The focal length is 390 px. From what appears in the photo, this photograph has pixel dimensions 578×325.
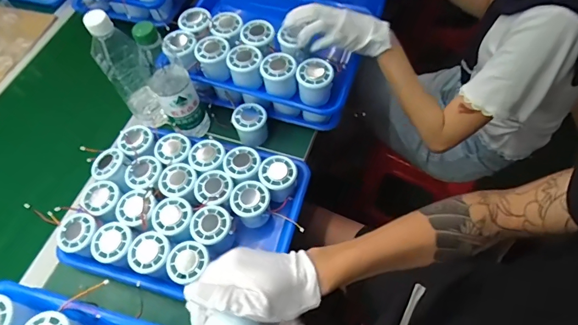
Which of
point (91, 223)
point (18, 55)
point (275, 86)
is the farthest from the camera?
point (18, 55)

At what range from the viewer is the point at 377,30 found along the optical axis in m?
0.592

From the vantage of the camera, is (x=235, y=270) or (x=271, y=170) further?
(x=271, y=170)

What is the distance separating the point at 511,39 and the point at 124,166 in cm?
59.6

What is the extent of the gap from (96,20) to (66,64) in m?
0.451

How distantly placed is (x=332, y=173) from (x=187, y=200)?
784 millimetres

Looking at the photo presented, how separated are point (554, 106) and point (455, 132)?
0.204 m

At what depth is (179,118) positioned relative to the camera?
0.628m

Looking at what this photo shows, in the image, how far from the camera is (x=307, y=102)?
2.021 ft

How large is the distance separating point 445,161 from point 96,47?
70.8cm

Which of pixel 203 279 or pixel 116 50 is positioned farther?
pixel 116 50

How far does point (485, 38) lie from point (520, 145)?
234mm

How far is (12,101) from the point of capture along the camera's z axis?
860 millimetres

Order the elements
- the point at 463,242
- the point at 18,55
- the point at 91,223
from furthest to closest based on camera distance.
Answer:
the point at 18,55 > the point at 91,223 > the point at 463,242

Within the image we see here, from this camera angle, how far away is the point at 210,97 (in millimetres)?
699

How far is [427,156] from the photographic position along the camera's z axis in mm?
854

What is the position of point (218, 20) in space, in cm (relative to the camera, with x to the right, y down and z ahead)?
(-11.9, -24.2, 65.8)

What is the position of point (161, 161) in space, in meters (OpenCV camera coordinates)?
(-0.199, -0.001, 0.601)

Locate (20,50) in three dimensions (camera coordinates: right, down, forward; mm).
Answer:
(-586, -245, 842)

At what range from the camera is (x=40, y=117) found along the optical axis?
89.3 centimetres

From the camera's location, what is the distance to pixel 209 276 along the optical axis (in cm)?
33.9

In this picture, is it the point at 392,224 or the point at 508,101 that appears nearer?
the point at 392,224

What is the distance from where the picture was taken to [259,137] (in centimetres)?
67.1
